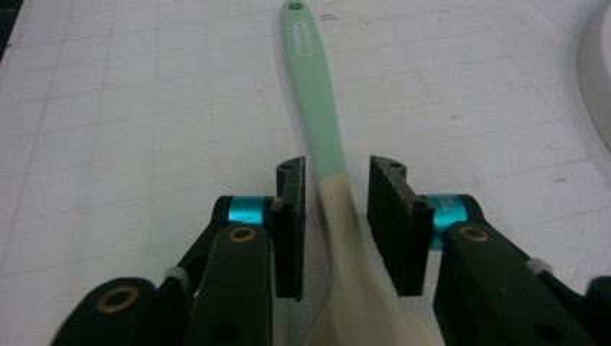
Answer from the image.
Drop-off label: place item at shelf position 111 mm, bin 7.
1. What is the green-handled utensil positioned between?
It is between the two black jaws of your gripper.
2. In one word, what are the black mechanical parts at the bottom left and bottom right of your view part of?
Gripper
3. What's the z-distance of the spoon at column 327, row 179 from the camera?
11.2cm
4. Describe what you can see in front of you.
A utensil with a mint green handle and a cream lower part lies on a white surface marked with a faint grid, between two black gripper jaws with blue parts.
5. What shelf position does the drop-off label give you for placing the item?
The label gives a shelf position of 111 mm.
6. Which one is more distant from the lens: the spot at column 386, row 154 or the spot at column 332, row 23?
the spot at column 332, row 23
